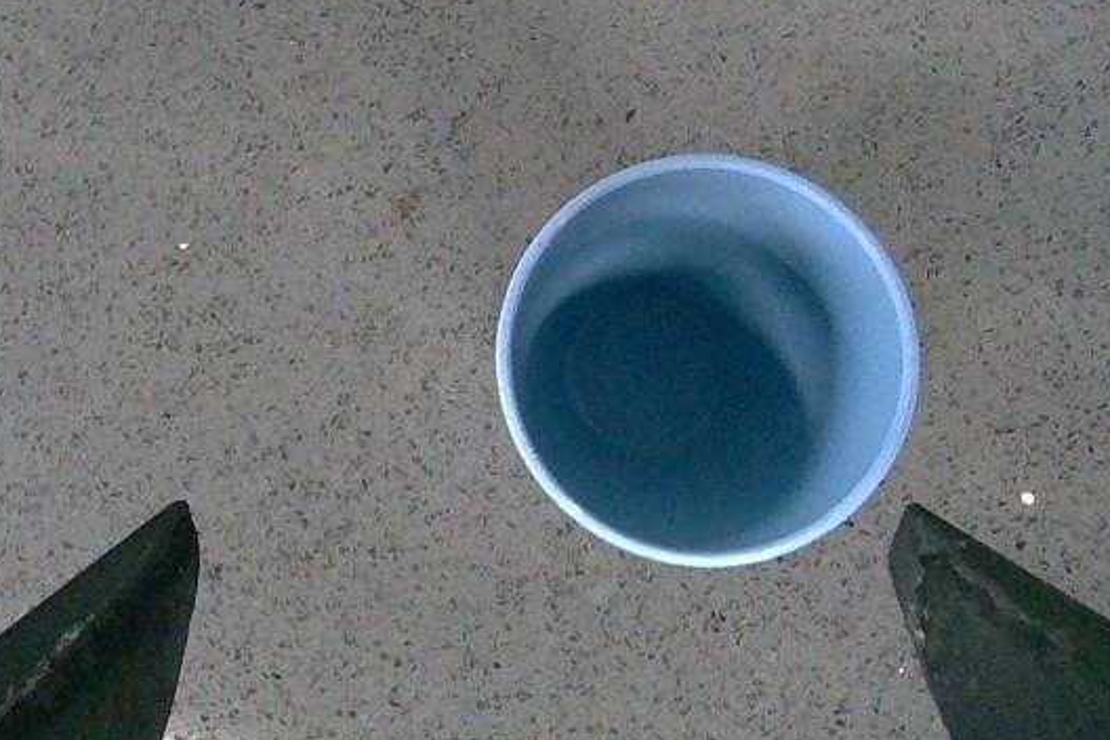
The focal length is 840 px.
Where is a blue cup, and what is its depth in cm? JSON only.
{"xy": [707, 364], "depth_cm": 25.6}
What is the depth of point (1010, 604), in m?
0.080
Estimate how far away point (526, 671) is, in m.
0.256
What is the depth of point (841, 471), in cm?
16.6
